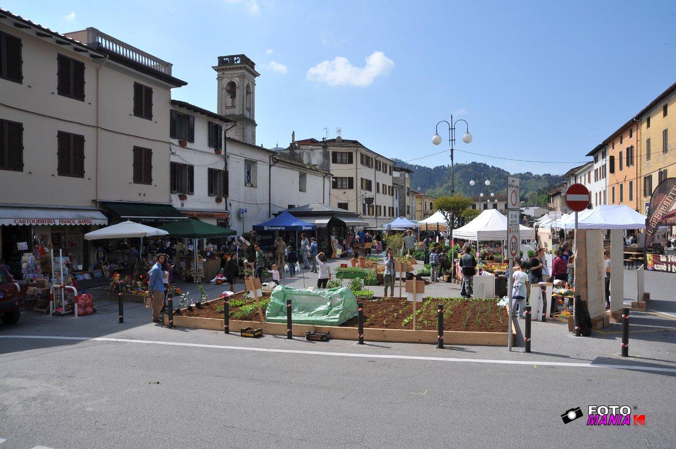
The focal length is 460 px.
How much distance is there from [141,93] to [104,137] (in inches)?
131

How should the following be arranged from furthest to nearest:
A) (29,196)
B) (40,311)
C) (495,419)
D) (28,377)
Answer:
(29,196), (40,311), (28,377), (495,419)

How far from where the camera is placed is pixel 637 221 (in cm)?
1745

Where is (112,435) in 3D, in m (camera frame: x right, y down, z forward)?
(-2.59, 2.42, 5.24)

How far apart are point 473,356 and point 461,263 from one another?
22.6 ft

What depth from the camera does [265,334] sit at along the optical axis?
10.7 metres

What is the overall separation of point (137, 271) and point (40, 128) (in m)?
6.70

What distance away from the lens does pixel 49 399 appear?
6.40 m

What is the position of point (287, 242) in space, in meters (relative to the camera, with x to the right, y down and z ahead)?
(-3.62, 1.27, 32.44)

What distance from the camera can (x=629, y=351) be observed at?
865 cm

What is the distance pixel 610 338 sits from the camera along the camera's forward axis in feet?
31.8

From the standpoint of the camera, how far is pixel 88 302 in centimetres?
1334

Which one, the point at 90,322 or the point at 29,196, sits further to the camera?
the point at 29,196

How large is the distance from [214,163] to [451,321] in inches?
819

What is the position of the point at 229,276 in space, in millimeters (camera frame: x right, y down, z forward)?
(-3926, 1881, 16609)

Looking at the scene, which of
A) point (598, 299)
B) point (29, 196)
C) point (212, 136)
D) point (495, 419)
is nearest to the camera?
point (495, 419)

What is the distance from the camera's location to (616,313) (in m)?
11.2

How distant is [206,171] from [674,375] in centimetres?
2441

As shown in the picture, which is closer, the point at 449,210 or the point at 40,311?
the point at 40,311

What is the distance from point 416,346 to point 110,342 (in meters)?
6.65

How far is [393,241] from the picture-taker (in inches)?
861

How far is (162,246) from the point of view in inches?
874

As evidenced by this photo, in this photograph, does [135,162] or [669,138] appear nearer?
[135,162]
